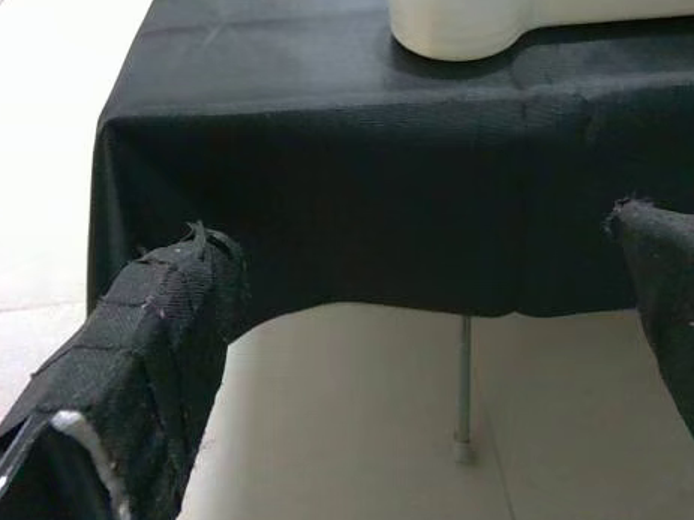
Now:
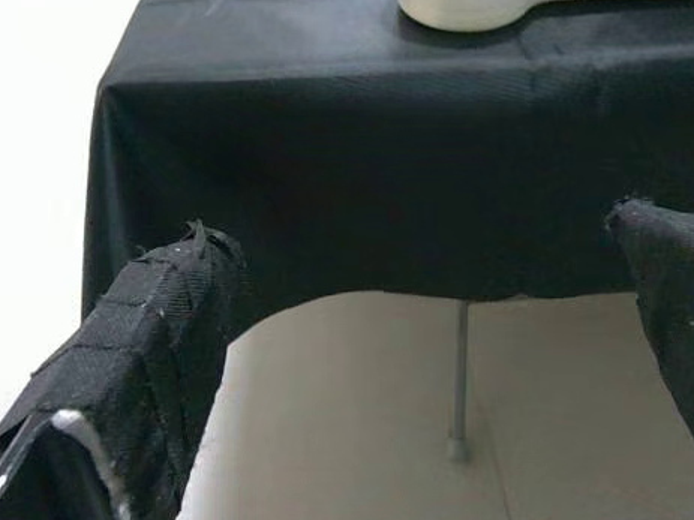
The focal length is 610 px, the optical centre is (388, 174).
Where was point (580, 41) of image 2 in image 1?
[570, 69]
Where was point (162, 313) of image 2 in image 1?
on the gripper
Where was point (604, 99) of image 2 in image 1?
[593, 128]
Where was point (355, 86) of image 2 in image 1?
[349, 117]
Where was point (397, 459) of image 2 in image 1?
[402, 461]
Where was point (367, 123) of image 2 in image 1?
[361, 154]
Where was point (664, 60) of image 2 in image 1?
[652, 89]
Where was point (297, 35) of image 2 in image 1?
[293, 65]
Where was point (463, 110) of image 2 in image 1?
[455, 140]
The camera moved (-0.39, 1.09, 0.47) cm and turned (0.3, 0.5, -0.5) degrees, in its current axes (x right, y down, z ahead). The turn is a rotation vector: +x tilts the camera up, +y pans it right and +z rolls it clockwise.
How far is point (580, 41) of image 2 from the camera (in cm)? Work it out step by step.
In image 1: (570, 69)
Lens distortion: small
Corrected for the turn = (570, 69) rotated by (-0.3, -0.5, 0.5) degrees = (565, 74)
Disparity in y = 74 - 41 = 33 px
Pixels from centre = 74 - 174 = -100 px
Depth = (focal length * move down - pixels from centre * move ahead) / disparity = (610 * 1.09 - (-100) * 0.47) / 33 = (664.9 - (-47)) / 33 = 711.9 / 33 = 21.6 cm
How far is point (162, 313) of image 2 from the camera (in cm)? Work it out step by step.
In image 1: it moves with the camera, so can't triangulate
Depth: about 7.4 cm
